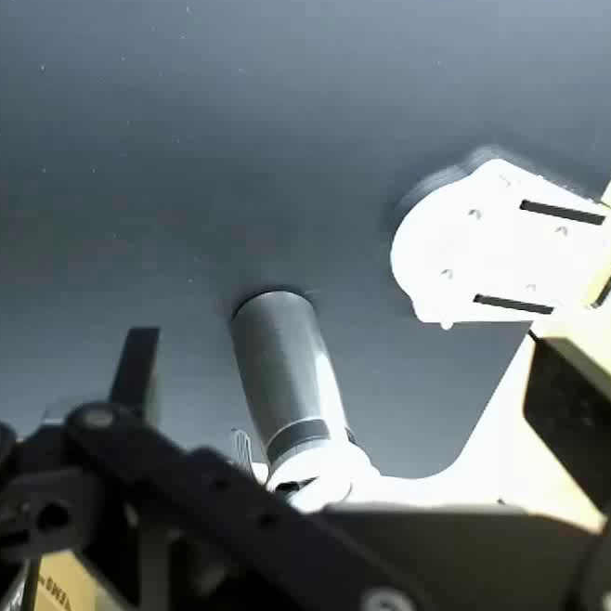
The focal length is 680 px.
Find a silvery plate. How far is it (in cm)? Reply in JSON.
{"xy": [486, 254], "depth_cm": 71.1}
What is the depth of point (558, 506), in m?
2.11
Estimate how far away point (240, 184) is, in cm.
66.3
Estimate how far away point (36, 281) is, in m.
0.69
